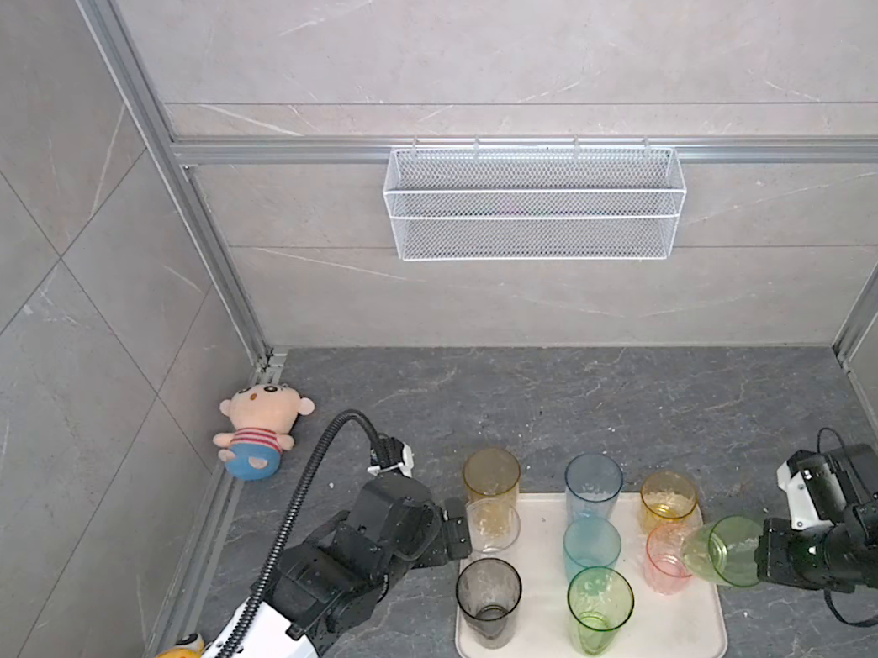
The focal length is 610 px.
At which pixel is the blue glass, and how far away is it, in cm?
(594, 480), 86.5 cm
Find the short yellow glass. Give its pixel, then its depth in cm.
(672, 497), 95.6 cm
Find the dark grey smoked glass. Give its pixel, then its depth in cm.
(487, 604), 88.7 cm
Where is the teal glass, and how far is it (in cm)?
(587, 542), 96.3 cm
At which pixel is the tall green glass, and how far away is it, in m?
(596, 603), 0.767 m
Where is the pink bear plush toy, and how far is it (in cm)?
(263, 417), 103.8 cm
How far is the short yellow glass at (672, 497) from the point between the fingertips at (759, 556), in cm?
22.4
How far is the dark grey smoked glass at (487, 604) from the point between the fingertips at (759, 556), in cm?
38.4
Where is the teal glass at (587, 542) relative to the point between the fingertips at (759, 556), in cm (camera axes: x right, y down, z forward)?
-18.7, 3.3, 22.0
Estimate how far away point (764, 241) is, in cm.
108.9
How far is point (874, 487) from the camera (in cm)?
54.4
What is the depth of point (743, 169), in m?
0.99
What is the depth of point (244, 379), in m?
1.24
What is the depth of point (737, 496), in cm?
102.0
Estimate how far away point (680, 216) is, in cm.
90.2
